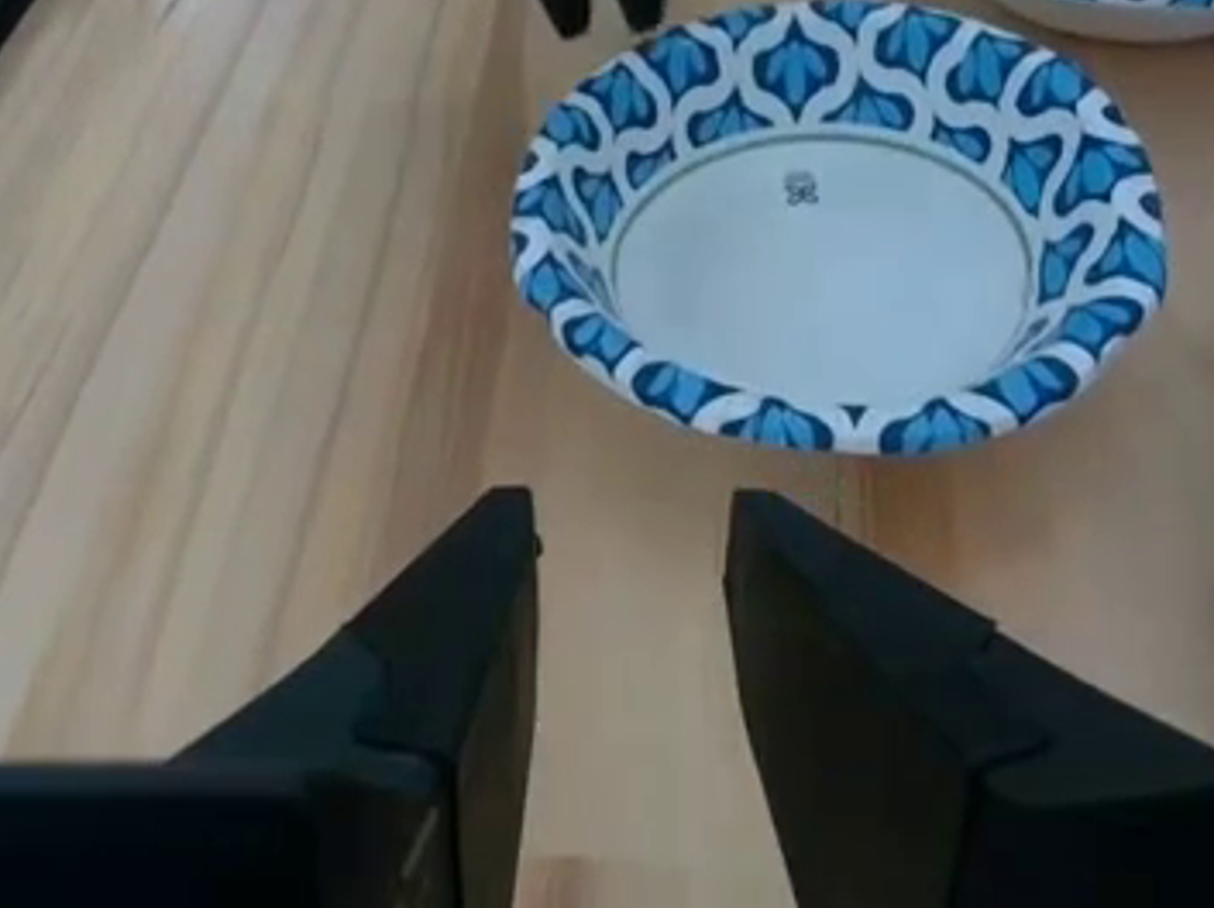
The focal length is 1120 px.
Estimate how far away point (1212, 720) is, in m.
0.254
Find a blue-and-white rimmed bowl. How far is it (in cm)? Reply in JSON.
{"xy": [840, 235], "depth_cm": 35.0}
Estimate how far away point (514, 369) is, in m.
0.358
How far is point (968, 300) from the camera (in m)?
0.326
